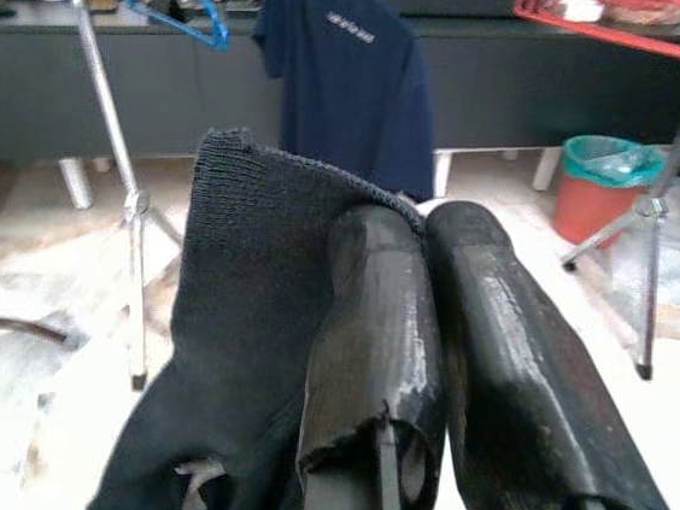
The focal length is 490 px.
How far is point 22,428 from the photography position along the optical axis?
89.1cm

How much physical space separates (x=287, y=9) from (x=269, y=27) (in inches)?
2.82

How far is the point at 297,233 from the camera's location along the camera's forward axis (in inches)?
4.00

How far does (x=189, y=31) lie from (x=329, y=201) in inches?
34.23

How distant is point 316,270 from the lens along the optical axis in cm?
10.4

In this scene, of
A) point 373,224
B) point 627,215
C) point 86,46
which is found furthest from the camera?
point 627,215

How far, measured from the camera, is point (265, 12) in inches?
35.00

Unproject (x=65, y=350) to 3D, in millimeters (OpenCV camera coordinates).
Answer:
(-580, 201, 1027)

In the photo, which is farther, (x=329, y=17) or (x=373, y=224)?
(x=329, y=17)

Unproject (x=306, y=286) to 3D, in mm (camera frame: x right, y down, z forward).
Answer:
(-7, 7, 107)

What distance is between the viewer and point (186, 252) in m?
0.109

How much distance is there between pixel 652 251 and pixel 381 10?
75.5 cm

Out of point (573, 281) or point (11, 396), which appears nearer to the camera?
point (11, 396)

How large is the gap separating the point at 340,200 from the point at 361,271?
3.0cm

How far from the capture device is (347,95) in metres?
0.877

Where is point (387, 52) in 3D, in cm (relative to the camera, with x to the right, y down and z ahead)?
(8.3, -35.4, 83.1)

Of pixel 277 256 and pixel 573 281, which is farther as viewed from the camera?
pixel 573 281

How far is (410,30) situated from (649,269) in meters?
0.721

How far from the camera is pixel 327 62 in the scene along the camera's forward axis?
85.8 cm

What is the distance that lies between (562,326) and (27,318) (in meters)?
1.267

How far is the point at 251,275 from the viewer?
109 millimetres

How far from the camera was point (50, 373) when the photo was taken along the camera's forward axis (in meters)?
0.981

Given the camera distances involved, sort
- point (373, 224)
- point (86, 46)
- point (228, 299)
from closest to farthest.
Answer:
point (373, 224), point (228, 299), point (86, 46)
